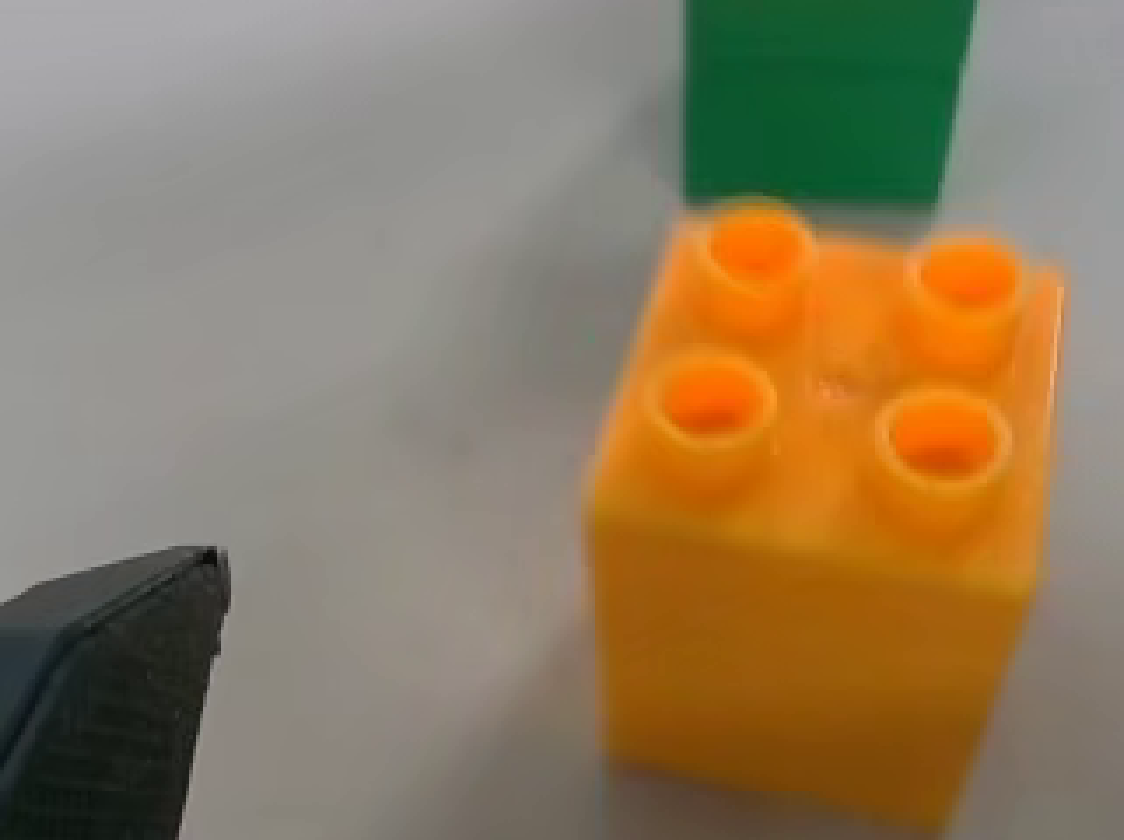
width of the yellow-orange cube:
0.03 m.
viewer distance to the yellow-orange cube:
0.11 m.
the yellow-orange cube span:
0.05 m.
